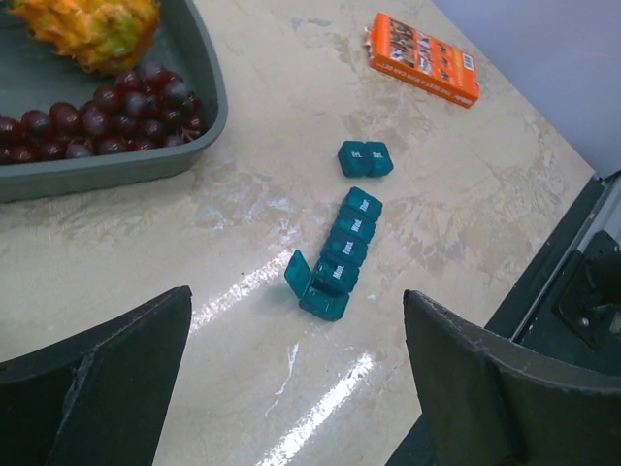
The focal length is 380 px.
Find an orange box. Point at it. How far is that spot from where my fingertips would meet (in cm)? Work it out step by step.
Where the fingertips would meet: at (295, 298), depth ≈ 14.8 cm
Orange box: at (404, 52), depth ≈ 54.3 cm
Forward = object depth - fingertip depth = 54.3 - 14.8 = 39.5 cm
Right of the fingertips ≈ 13.5 cm
Down from the fingertips ≈ -28.9 cm
Total distance = sqrt(forward^2 + right^2 + down^2) = sqrt(39.5^2 + 13.5^2 + (-28.9)^2) = 50.8 cm
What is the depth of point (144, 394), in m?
0.107
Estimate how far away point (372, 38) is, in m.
0.547
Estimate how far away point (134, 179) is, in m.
0.325
